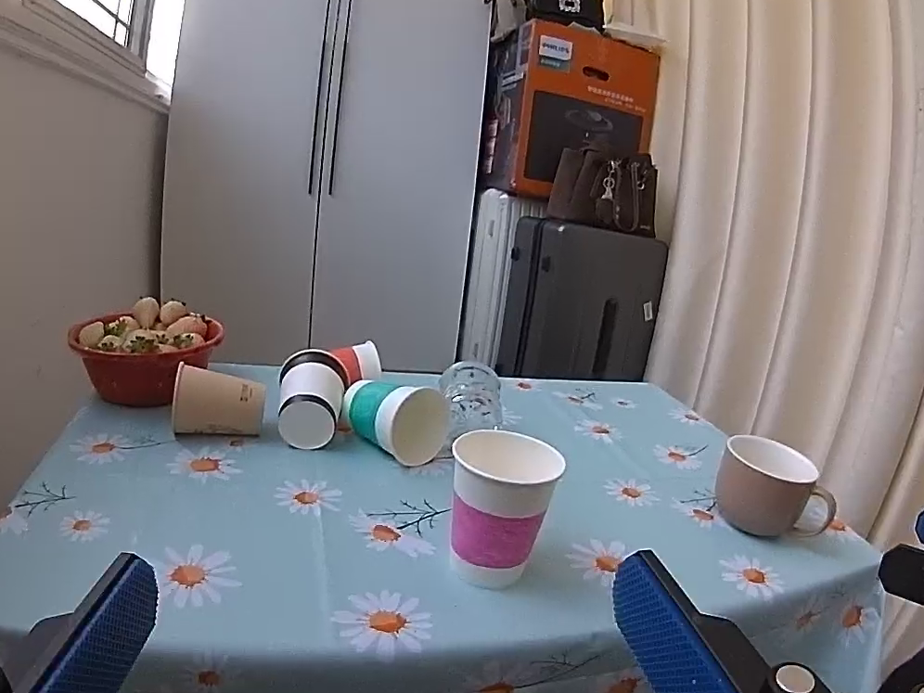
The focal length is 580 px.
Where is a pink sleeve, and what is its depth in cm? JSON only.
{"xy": [496, 537], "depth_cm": 35.5}
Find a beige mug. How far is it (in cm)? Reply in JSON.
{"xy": [769, 486], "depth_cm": 41.7}
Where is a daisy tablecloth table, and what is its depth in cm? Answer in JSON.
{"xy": [294, 641], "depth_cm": 31.0}
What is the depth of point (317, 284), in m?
1.85
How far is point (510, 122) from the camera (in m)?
1.55
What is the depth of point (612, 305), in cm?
145.2
